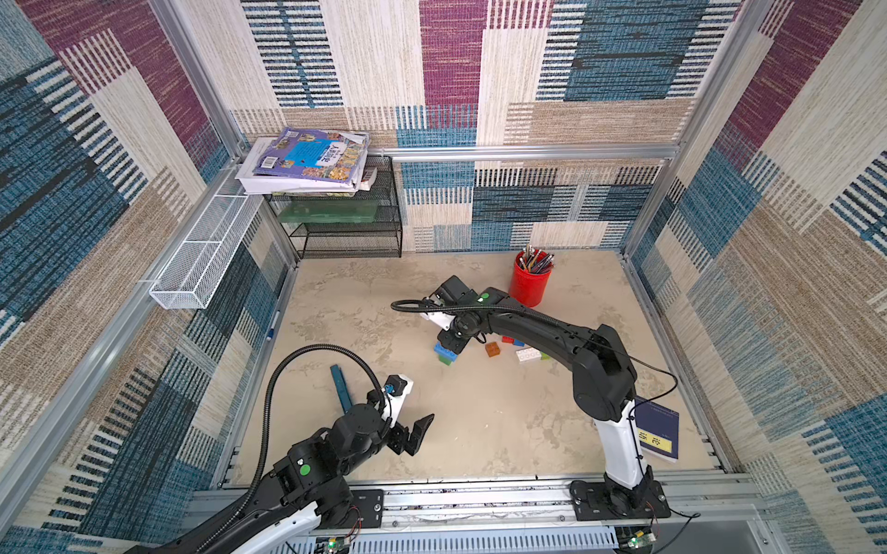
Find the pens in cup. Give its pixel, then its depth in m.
(536, 261), 1.038 m
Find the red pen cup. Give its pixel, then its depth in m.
(531, 270), 1.046 m
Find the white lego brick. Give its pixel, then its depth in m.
(528, 354), 0.962 m
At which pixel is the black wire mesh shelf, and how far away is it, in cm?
(363, 222), 96.1 cm
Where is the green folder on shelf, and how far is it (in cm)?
(287, 211), 100.9 cm
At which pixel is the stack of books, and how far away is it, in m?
(297, 162), 0.808 m
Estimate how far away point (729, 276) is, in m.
0.832
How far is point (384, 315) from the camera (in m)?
1.075
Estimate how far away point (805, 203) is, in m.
0.645
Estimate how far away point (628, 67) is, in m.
0.817
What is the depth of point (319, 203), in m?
1.073
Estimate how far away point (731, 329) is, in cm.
83.0
